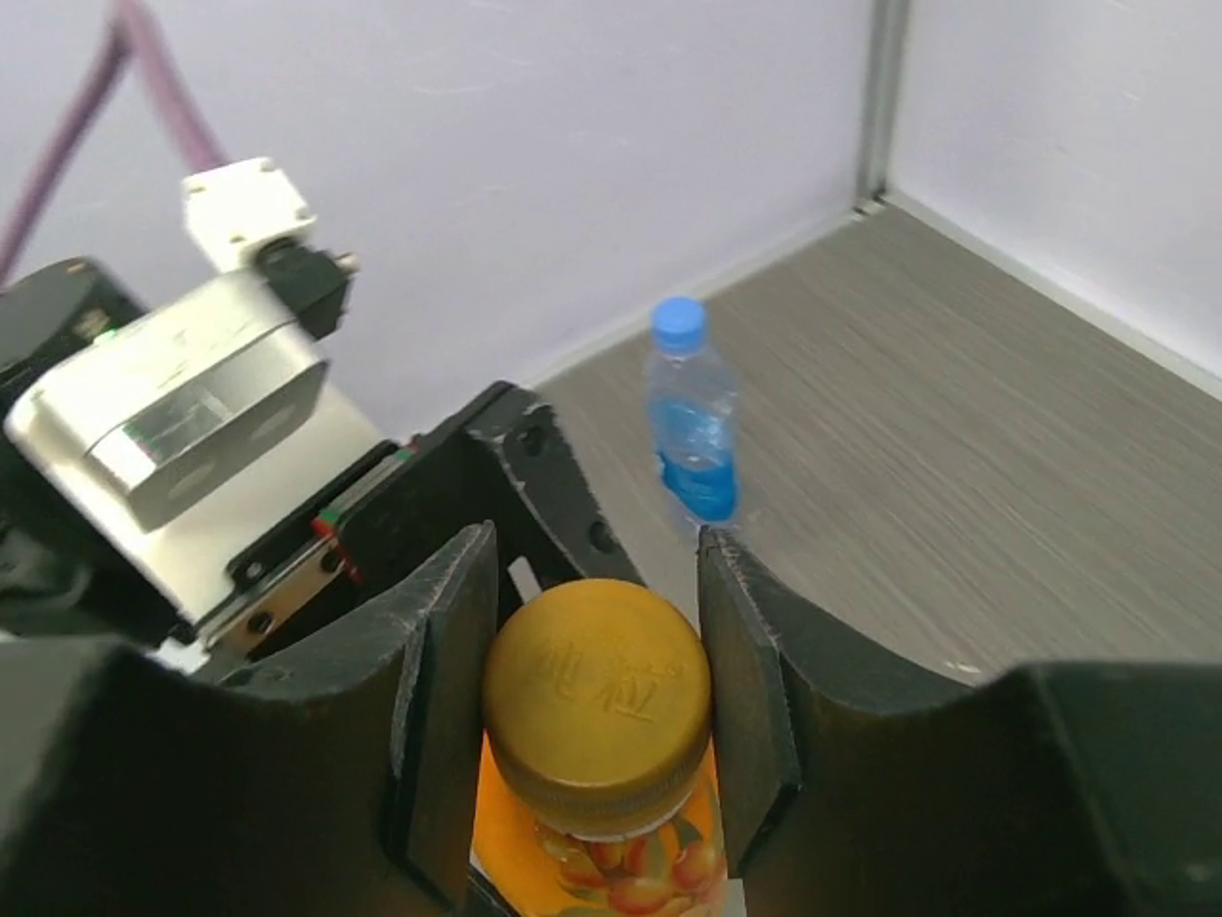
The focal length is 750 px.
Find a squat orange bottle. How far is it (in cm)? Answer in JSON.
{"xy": [596, 810], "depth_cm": 11.1}
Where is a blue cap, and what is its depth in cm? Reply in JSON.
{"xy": [680, 316], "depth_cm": 44.1}
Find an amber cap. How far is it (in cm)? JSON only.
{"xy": [596, 677], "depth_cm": 11.8}
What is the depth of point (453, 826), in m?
0.107
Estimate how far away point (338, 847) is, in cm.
6.4
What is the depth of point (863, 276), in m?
0.758
